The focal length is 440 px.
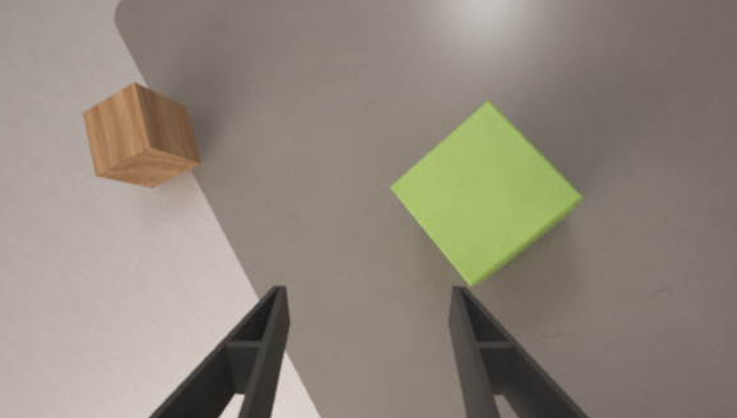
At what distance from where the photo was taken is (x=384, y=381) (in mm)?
201

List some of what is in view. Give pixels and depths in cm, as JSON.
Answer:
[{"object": "block", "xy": [141, 137], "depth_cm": 21.9}, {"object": "cube", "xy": [485, 194], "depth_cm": 15.2}]

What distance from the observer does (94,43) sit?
11.51 inches

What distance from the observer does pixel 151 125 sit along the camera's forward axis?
22.4 cm

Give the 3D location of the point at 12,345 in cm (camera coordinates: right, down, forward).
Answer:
(-23.5, 9.0, 28.4)

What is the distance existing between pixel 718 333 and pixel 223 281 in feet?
0.732

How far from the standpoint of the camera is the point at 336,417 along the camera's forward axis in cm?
20.6

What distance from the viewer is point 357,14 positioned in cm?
23.0

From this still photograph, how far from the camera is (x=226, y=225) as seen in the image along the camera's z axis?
0.789 feet

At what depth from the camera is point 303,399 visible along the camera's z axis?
21.3cm

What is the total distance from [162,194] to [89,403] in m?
0.133

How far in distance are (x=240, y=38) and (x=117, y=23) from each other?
9.7 cm

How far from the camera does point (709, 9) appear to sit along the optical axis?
0.178 m

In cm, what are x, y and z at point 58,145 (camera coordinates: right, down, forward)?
(-20.6, -4.2, 29.2)
